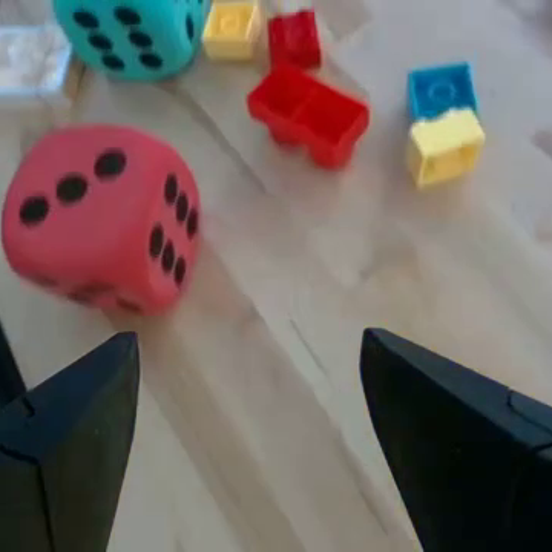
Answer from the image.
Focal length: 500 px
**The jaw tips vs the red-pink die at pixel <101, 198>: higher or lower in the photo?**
In the photo, the jaw tips appear lower than the red-pink die at pixel <101, 198>.

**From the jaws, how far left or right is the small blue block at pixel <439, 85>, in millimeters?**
114 mm right.

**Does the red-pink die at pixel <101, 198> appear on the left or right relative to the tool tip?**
Left, that's it.

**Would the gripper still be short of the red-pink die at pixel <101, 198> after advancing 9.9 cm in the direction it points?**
yes

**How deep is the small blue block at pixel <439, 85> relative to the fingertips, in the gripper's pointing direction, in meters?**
Estimated 0.199 m.

